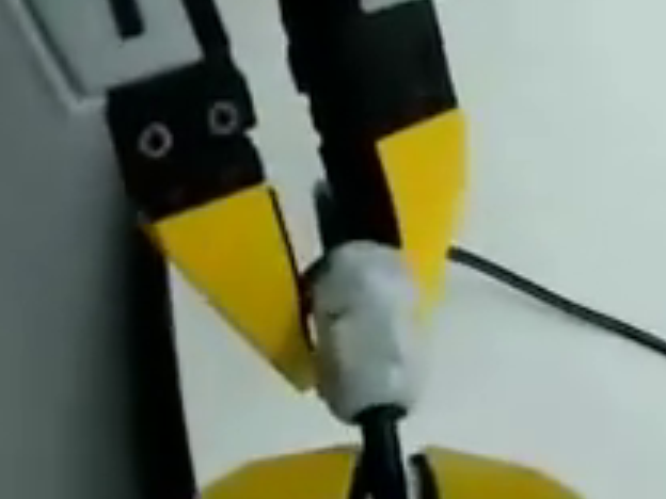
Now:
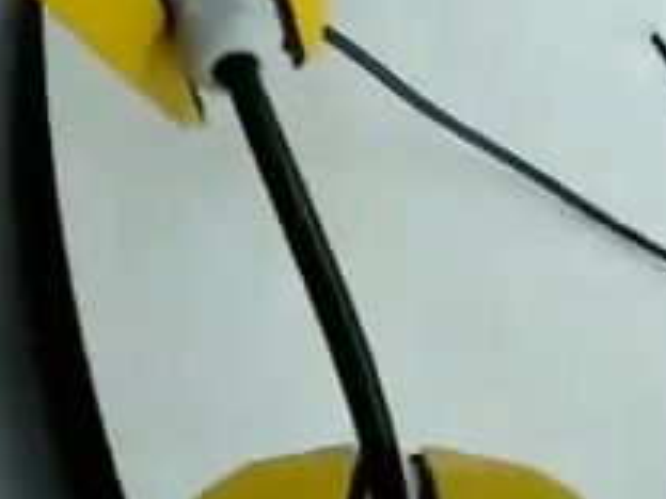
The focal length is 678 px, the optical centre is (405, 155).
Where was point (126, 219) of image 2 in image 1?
[247, 373]
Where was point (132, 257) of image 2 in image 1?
[252, 411]
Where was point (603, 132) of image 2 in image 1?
out of view
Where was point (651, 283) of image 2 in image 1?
out of view
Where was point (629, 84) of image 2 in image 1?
out of view
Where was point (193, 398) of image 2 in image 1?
out of view
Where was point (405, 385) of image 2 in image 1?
out of view
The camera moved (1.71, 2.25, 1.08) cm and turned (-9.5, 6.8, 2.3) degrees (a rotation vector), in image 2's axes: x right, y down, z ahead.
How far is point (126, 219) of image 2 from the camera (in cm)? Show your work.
Match in image 1: (247, 373)
Lens distortion: too large to triangulate
Estimated depth ≈ 24.2 cm
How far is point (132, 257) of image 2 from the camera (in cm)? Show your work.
Match in image 1: (252, 411)
Lens distortion: too large to triangulate
Estimated depth ≈ 23.5 cm
